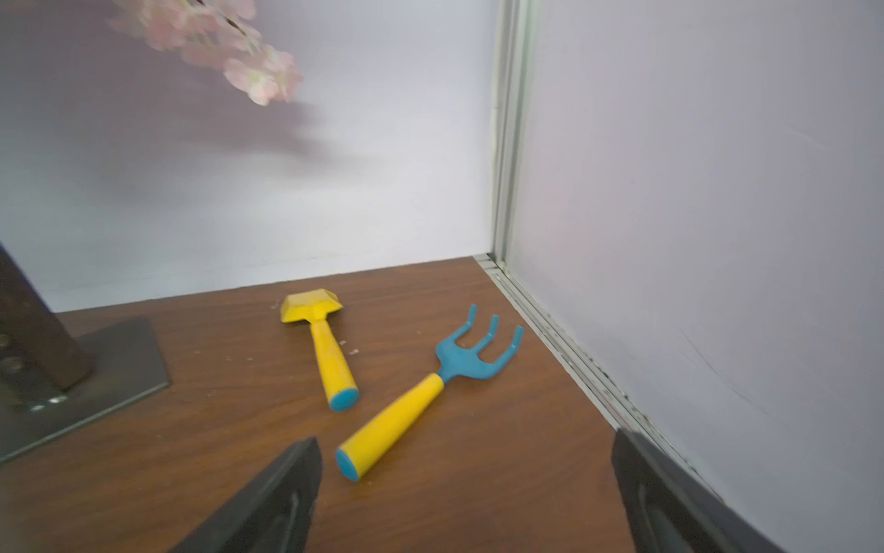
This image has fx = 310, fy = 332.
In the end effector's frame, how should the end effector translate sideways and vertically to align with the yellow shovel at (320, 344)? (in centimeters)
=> Move 14.4 cm to the left and 11.9 cm down.
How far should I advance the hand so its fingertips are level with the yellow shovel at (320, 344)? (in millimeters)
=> Estimated 203 mm.
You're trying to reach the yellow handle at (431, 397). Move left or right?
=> Confirmed: left.
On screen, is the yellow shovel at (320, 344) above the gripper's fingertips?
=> Yes.
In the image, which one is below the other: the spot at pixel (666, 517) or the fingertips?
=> The spot at pixel (666, 517) appears below the fingertips in the image.
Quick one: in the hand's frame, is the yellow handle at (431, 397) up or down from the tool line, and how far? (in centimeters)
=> The up/down move of the end effector in its own frame that lines it up with the yellow handle at (431, 397) is 13.5 cm down.
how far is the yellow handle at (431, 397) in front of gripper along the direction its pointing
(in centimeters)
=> About 15.0 cm along the axis.
